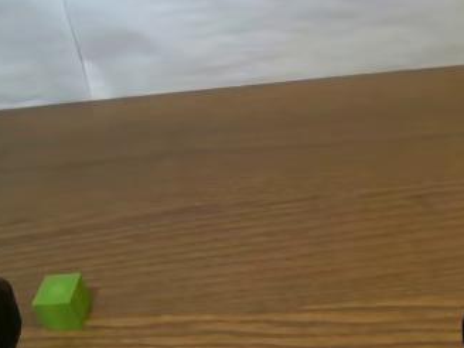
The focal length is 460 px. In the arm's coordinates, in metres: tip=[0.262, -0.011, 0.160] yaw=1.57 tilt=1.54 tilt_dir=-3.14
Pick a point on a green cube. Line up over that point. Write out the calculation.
Green cube: pixel (61, 299)
Spot straight below the gripper: below the picture
Offset right in the picture ≈ -0.141 m
Offset up in the picture ≈ 0.153 m
Picture right, in the arm's axes = (cos(yaw), sin(yaw)) = (cos(1.57), sin(1.57)) = (0.001, 1.000)
Picture up, in the arm's axes = (-sin(yaw), cos(yaw)) = (-1.000, 0.001)
Move = offset right · picture right + offset up · picture up = -0.141 · (0.001, 1.000) + 0.153 · (-1.000, 0.001) = (-0.153, -0.141) m
New position = tip + move = (0.262, -0.011) + (-0.153, -0.141) = (0.109, -0.152) m
Distance to move = √((-0.153)² + (-0.141)²) = 0.208 m
Lined up already (within 0.02 m)? 0.208 ≥ 0.02, so no
